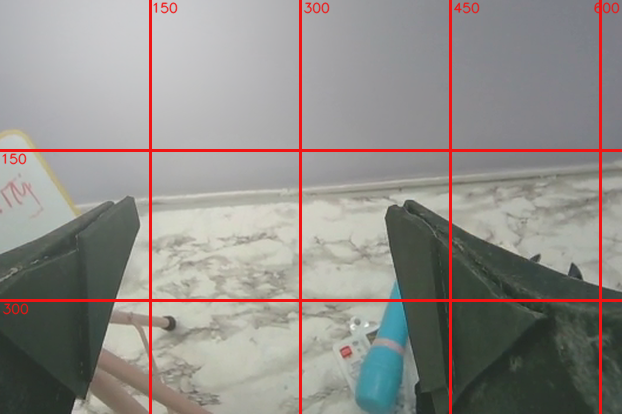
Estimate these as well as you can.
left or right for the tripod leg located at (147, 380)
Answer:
Left
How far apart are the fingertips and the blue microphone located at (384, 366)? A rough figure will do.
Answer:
16 in
